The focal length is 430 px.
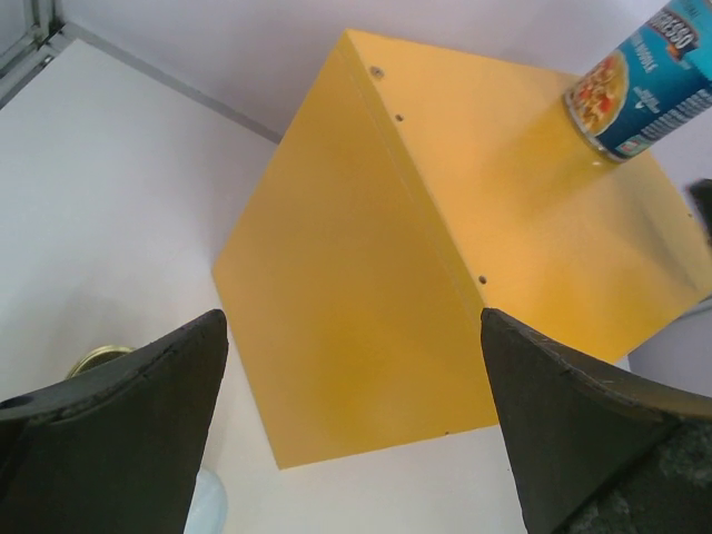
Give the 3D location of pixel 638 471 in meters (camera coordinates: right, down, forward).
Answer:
(0.043, 0.032, 0.066)

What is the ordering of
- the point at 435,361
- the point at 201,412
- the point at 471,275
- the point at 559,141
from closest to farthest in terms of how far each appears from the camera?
the point at 201,412 < the point at 471,275 < the point at 435,361 < the point at 559,141

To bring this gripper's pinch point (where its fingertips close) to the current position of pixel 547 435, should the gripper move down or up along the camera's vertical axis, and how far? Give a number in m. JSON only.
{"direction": "down", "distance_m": 0.020}

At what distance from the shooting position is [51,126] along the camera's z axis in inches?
19.83

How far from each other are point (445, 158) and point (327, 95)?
9.1 cm

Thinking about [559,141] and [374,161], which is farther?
[559,141]

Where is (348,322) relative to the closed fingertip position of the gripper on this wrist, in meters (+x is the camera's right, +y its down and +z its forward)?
(-0.005, 0.020, 0.160)

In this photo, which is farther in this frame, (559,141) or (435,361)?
(559,141)

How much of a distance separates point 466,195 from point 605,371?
165 millimetres

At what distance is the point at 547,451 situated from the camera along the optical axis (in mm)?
98

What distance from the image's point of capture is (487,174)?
265 mm

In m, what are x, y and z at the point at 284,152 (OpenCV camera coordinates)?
(-0.058, -0.089, 0.337)

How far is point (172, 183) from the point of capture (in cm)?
55.0

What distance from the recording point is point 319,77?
0.935 ft

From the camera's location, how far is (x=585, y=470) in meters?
0.082

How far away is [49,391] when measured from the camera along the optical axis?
0.083 m

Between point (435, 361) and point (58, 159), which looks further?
point (58, 159)

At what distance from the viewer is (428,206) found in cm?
23.1

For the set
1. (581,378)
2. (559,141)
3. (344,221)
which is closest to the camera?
(581,378)

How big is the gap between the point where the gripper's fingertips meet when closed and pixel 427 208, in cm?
10.4

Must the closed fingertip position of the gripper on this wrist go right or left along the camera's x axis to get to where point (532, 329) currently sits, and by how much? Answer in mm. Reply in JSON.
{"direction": "right", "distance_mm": 51}

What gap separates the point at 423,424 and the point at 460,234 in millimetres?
121

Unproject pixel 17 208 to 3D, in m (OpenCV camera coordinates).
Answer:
(-0.357, -0.062, 0.447)

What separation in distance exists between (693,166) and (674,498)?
73.1 centimetres

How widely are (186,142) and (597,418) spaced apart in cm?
61.3

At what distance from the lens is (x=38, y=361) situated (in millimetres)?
399

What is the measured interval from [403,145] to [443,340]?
4.33 inches
